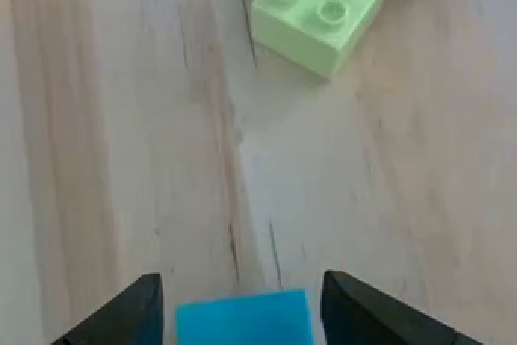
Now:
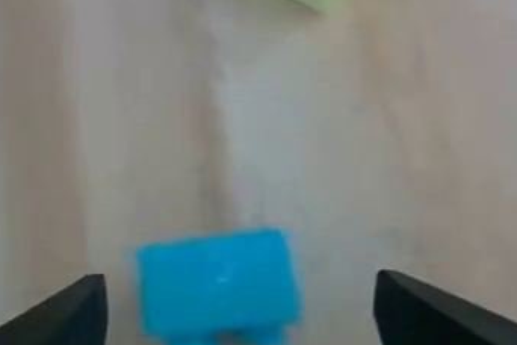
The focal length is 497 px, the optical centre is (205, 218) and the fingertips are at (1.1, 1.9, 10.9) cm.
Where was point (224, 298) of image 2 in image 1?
out of view
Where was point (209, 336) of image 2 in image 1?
out of view
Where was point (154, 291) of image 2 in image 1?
out of view
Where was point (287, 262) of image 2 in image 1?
[309, 321]
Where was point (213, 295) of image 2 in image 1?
out of view
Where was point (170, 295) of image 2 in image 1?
out of view
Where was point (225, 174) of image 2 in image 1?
[247, 234]
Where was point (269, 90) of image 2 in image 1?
[284, 153]
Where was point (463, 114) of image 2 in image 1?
[457, 176]
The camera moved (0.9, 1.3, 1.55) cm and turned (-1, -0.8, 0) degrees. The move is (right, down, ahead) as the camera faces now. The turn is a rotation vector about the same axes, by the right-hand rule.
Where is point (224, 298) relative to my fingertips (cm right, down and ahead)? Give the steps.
Same point in image 1: out of view, so can't triangulate
Depth ≈ 10.3 cm
Right of the camera = (x − centre x) × depth ÷ focal length = (224 − 205) × 10.3 ÷ 497 = 0.4 cm
Down from the camera = (y − centre y) × depth ÷ focal length = (298 − 218) × 10.3 ÷ 497 = 1.7 cm
Offset = (right, down, depth) − fingertips = (0.4, 1.7, 10.3) − (1.1, 1.9, 10.9) = (-0.7, -0.2, -0.6) cm
Between the fingers? yes
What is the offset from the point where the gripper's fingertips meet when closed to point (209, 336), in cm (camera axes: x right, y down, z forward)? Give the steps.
Same point in image 1: out of view, so can't triangulate
Depth ≈ 10.4 cm
Right of the camera = (x − centre x) × depth ÷ focal length = (209 − 205) × 10.4 ÷ 497 = 0.1 cm
Down from the camera = (y − centre y) × depth ÷ focal length = (336 − 218) × 10.4 ÷ 497 = 2.5 cm
Offset = (right, down, depth) − fingertips = (0.1, 2.5, 10.4) − (1.1, 1.9, 10.9) = (-1.0, 0.6, -0.5) cm
Between the fingers? yes
